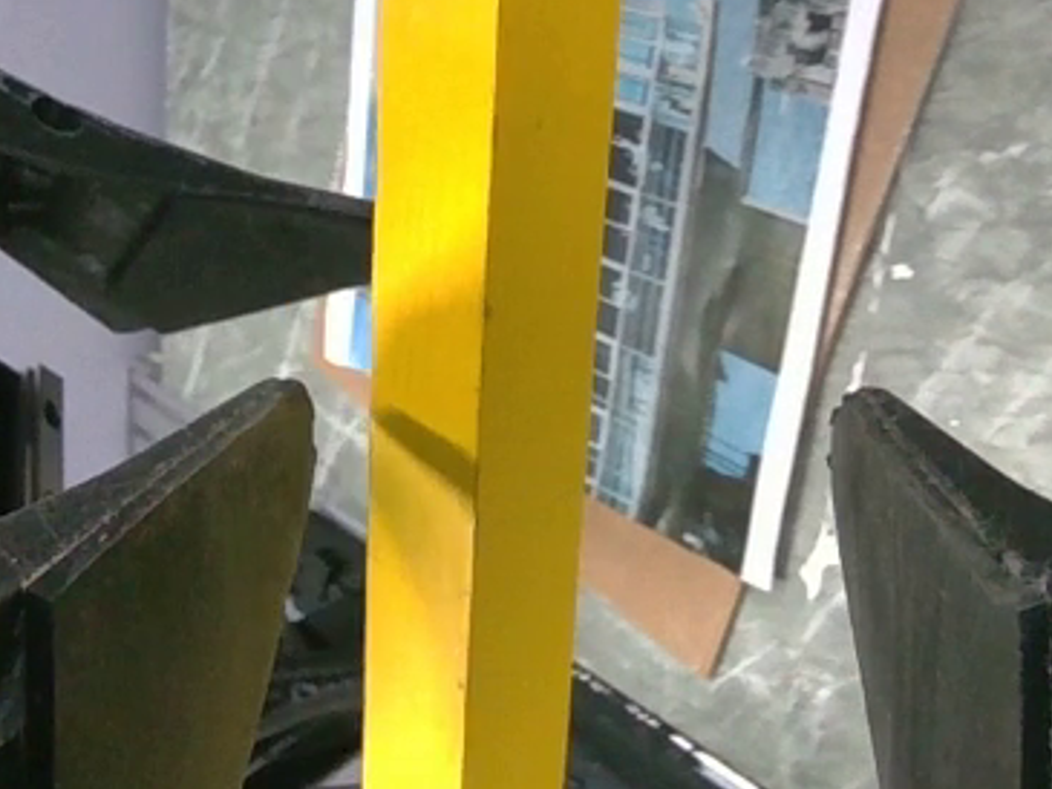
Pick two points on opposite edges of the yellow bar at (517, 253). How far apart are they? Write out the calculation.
True size ≈ 2.6 cm
Edges: (376, 249), (598, 256)
Size in pixels = √((598 − 376)² + (256 − 249)²) = 222 px
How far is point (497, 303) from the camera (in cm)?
13.7
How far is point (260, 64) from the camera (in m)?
0.722
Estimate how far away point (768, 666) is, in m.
0.554
